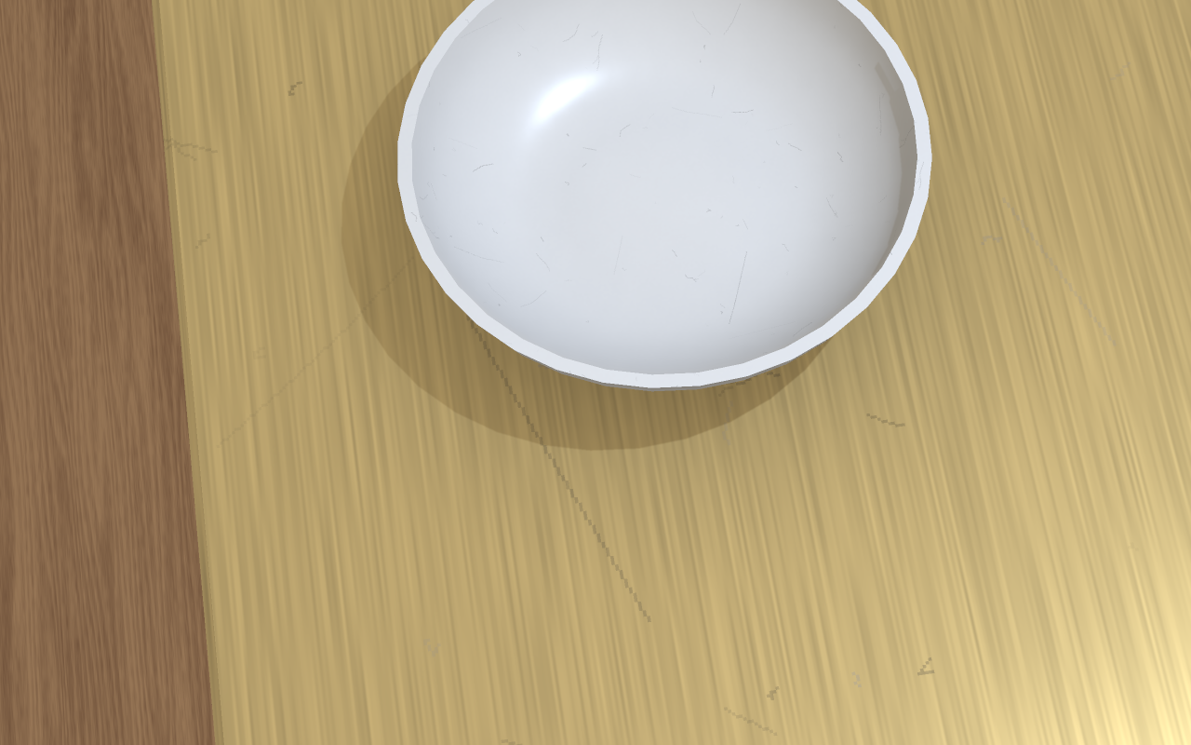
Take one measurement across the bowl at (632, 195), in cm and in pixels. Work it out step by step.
True size ≈ 10.9 cm
Endpoints: (401, 195), (927, 195)
Apparent size = 927 - 401 = 526 px
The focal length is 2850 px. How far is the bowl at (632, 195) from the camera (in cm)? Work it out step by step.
Depth = focal length * true size / apparent size = 2850 * 10.9 / 526 = 59.1 cm
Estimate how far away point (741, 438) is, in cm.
59.3
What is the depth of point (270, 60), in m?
0.640
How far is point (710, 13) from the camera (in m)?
0.626
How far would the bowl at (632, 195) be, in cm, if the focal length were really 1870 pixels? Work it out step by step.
Depth = focal length * true size / apparent size = 1870 * 10.9 / 526 = 38.8 cm
